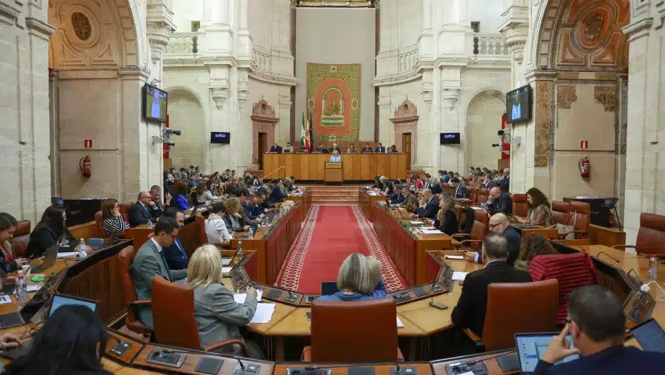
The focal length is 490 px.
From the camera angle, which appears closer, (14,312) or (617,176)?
(14,312)

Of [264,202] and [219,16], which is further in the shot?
[219,16]

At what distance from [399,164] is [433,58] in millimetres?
4077

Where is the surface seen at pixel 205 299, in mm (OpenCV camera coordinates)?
(-745, 654, 2863)

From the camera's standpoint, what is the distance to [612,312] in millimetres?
1634

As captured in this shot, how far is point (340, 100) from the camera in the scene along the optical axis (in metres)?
22.4

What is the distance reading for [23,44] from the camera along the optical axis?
6129 mm

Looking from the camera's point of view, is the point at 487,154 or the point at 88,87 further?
the point at 487,154

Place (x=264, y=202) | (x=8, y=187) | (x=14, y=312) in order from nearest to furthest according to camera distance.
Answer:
(x=14, y=312)
(x=8, y=187)
(x=264, y=202)

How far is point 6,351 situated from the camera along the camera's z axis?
2.32 metres

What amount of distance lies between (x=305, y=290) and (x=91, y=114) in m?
6.37

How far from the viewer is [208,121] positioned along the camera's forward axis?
57.7ft

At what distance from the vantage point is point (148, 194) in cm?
754

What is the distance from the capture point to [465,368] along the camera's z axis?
226cm

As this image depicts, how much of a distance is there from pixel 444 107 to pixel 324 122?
22.0ft

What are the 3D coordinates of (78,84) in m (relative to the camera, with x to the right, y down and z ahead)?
(-5.00, -2.01, 9.62)

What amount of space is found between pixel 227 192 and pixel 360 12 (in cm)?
1498

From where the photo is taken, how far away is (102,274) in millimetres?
4586

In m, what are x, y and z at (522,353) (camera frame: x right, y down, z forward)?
(0.80, 0.70, 2.07)

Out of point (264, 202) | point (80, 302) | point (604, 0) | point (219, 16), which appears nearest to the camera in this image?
point (80, 302)

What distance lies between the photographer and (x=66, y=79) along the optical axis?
31.5ft

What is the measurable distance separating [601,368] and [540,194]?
573 centimetres

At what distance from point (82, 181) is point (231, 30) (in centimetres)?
939
